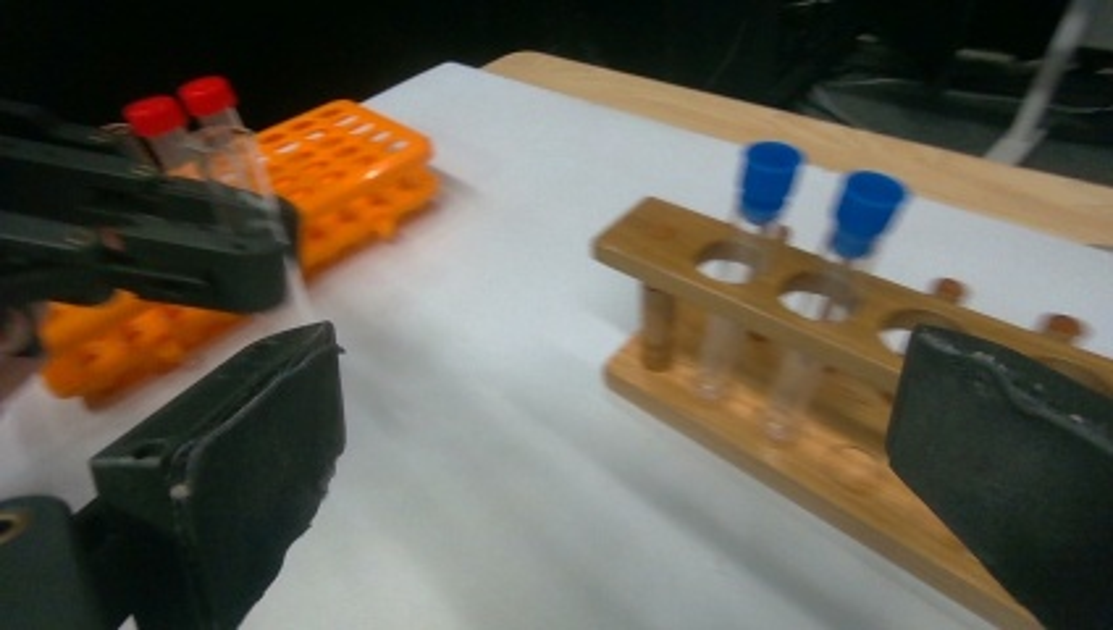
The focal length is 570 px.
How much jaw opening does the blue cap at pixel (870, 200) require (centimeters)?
1.3

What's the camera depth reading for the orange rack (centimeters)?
35.8

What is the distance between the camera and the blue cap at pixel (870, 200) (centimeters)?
14.3

